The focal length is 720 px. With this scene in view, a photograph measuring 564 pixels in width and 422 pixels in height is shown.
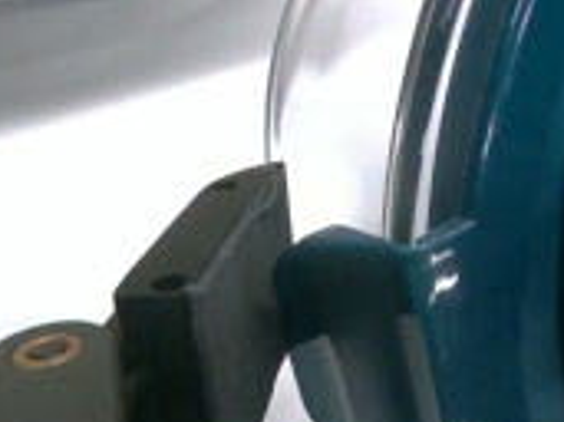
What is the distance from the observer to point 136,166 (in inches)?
10.97

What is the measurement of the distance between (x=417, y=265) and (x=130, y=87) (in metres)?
0.229

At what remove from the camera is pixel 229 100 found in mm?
301

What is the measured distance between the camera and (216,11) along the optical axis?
0.311 metres

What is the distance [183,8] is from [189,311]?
0.248m

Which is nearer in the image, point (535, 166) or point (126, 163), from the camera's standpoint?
point (535, 166)

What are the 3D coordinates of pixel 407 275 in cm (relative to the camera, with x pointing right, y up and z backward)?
(1.3, -0.7, -7.5)

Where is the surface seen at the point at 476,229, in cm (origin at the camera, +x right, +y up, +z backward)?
(2.1, -0.2, -7.6)

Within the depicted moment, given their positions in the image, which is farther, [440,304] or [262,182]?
[262,182]

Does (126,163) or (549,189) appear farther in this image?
(126,163)

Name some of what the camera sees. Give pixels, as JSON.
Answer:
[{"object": "clear bowl", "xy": [361, 54]}]

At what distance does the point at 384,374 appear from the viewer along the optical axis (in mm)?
82

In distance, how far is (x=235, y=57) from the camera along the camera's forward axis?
307mm

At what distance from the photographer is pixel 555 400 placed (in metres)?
0.092

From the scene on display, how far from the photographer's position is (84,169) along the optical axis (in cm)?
27.1

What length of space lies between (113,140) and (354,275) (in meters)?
0.210

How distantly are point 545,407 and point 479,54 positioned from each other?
48mm

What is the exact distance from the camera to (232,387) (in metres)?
0.083
